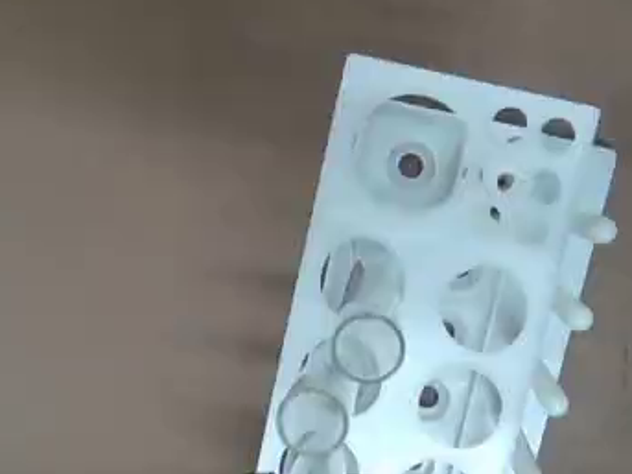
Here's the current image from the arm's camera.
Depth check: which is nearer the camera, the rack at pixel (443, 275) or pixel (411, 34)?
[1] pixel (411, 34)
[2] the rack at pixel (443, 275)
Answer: [2]
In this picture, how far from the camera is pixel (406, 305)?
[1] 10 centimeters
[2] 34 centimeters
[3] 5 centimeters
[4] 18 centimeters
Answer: [4]
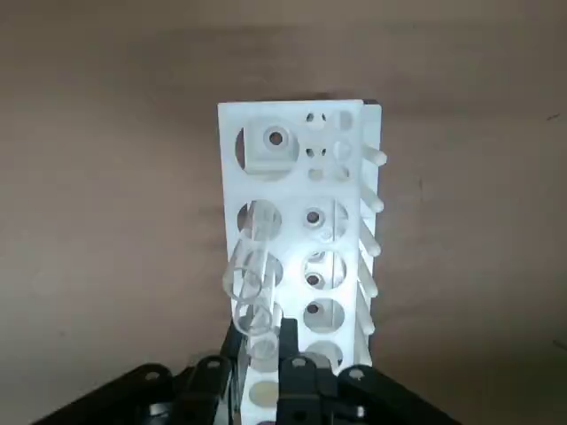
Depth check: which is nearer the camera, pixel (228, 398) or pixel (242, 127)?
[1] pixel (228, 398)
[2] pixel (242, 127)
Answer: [1]
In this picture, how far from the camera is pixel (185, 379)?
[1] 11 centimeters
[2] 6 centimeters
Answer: [1]
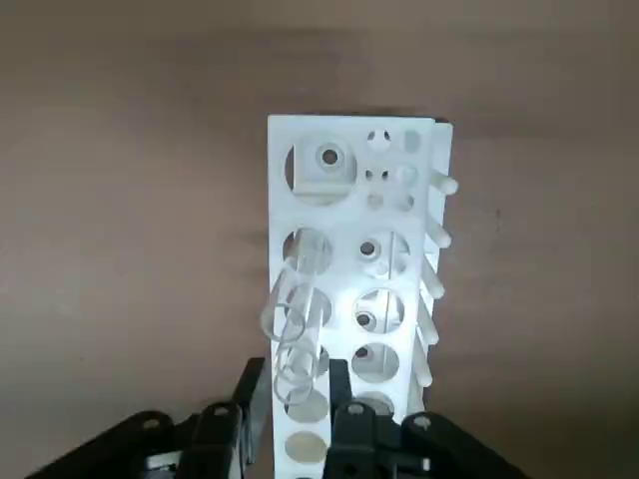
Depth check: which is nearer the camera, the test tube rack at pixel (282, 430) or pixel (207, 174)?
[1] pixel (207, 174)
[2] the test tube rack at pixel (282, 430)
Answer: [2]
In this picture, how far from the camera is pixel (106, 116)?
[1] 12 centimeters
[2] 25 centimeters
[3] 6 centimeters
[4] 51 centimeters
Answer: [2]
